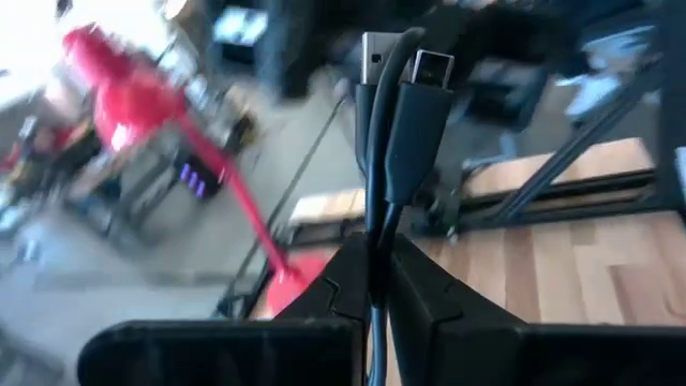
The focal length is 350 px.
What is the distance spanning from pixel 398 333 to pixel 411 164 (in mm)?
42

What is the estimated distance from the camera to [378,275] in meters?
0.093

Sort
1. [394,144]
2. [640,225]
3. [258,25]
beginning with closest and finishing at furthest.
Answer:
[394,144], [258,25], [640,225]

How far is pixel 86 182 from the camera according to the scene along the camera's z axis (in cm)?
326.5

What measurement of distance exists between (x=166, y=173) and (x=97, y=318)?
1573mm

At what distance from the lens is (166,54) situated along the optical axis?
13.592 ft

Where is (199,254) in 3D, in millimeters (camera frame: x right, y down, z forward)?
(-1268, 506, 3010)

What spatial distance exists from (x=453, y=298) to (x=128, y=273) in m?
3.982

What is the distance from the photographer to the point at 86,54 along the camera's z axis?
0.410 metres

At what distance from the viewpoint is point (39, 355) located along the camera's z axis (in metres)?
2.821

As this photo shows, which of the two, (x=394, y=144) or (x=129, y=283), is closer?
(x=394, y=144)

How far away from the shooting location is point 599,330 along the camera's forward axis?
3.5cm

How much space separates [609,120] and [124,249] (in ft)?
14.721

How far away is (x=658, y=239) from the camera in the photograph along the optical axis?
0.474 metres

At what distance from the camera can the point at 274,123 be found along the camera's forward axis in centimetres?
482.0

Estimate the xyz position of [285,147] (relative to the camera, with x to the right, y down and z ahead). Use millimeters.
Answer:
(-688, -562, 3984)

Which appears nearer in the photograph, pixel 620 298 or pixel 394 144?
pixel 394 144
